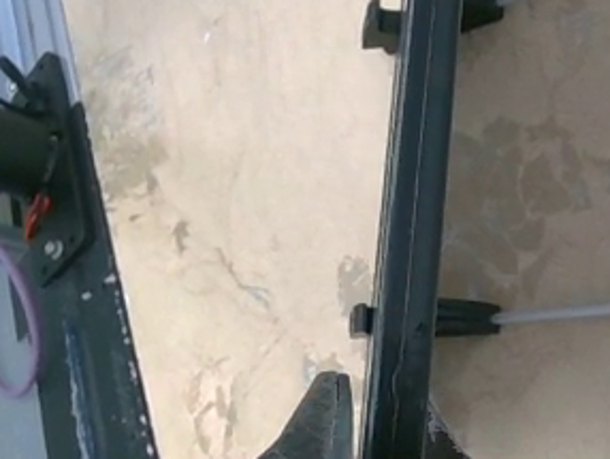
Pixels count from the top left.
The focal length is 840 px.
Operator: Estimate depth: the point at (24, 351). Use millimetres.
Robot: ~662 mm
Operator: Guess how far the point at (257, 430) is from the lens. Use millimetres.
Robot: ~461 mm
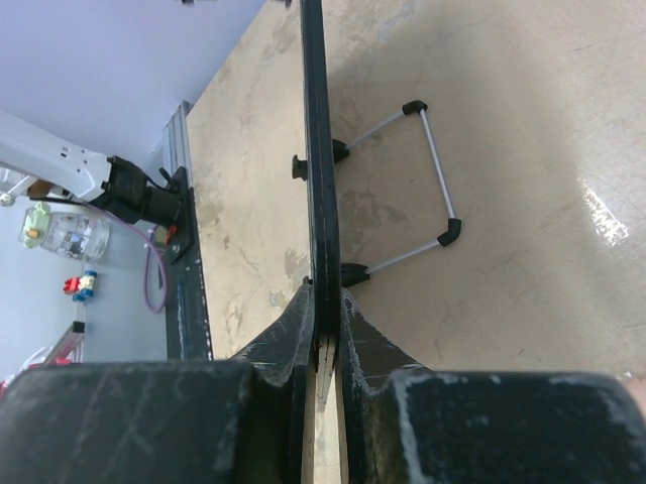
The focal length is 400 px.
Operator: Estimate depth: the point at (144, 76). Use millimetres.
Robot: ~805 mm
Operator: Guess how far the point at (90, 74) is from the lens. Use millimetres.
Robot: ~774 mm
